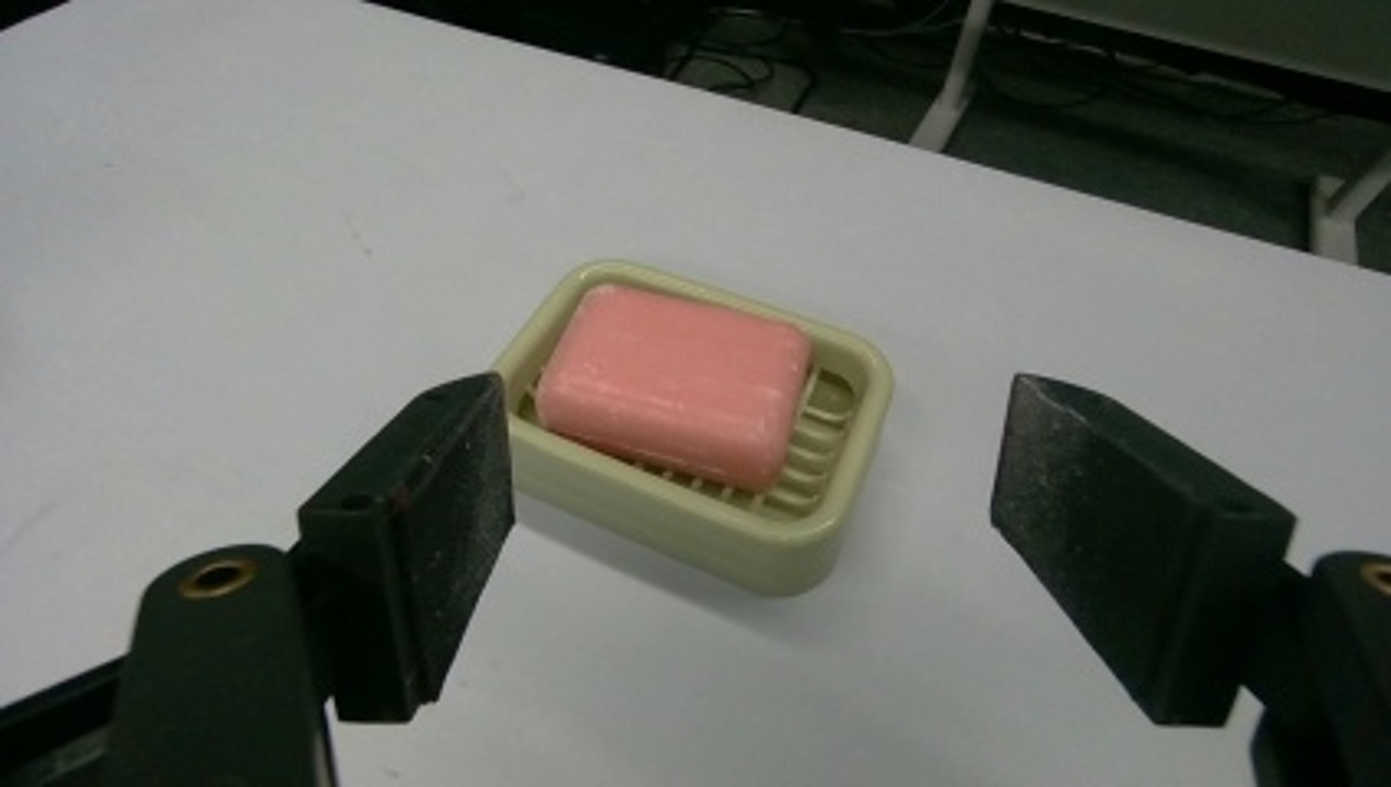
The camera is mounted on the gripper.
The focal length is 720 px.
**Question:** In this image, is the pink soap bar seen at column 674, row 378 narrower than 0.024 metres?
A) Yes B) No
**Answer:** B

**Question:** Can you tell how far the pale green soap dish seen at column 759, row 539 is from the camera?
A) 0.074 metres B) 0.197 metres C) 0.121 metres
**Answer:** B

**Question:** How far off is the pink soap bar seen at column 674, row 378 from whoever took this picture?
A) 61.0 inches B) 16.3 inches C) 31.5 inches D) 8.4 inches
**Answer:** D

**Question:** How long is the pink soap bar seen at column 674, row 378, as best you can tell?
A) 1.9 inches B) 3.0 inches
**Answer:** B

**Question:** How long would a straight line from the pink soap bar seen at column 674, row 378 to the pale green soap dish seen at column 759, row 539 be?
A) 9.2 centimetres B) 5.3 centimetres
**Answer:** B

